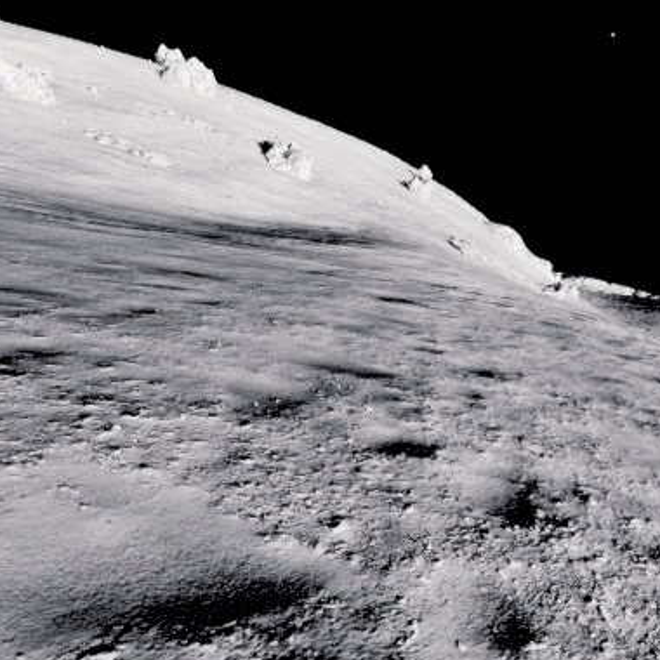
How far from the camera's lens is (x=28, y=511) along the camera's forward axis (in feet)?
8.97

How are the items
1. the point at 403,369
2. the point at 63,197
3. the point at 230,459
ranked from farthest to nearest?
the point at 63,197, the point at 403,369, the point at 230,459

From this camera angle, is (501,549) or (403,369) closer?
(501,549)

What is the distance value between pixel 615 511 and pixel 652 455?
2107 millimetres

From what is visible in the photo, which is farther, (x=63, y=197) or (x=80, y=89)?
(x=80, y=89)

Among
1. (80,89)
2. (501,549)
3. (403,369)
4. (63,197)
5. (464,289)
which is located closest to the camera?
(501,549)

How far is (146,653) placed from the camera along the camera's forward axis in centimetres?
203

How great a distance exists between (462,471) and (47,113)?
5360 centimetres

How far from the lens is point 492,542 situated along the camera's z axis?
10.6 feet

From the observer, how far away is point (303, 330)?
7748 millimetres

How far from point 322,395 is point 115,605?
3.17m

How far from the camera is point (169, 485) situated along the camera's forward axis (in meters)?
3.19

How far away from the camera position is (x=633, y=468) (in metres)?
5.18

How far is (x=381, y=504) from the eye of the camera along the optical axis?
3.44 meters

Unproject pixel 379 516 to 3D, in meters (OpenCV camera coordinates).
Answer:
(0.31, 1.14, 3.29)

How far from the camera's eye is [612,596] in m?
2.91

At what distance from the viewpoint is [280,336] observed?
7.20m

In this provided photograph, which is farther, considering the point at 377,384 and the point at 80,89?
the point at 80,89

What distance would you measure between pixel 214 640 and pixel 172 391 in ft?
8.73

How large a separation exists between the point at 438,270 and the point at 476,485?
72.9 feet

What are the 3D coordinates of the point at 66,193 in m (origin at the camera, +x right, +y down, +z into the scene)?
(-12.44, -6.41, 29.59)

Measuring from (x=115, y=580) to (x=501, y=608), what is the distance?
5.93ft

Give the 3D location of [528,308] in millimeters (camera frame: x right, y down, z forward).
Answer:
(6783, -709, 18200)
